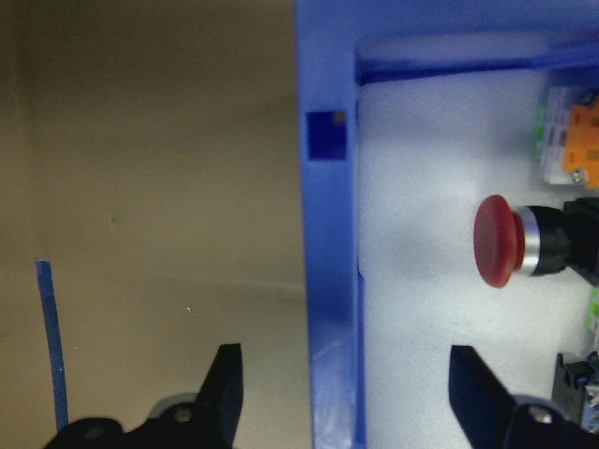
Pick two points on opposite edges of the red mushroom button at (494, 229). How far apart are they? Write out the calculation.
Physical span ≈ 3.7 cm
Endpoints: (493, 196), (498, 287)
Span in the image = √((498 − 493)² + (287 − 196)²) = 91 px
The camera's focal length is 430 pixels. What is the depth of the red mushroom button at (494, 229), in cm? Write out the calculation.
Depth = focal length × physical span ÷ span in the image = 430 × 3.7 ÷ 91 = 17.5 cm
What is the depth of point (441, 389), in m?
0.227
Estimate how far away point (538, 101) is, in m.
0.185
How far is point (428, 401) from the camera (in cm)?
23.0
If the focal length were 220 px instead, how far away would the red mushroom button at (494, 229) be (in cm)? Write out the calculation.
Depth = focal length × physical span ÷ span in the image = 220 × 3.7 ÷ 91 = 8.9 cm
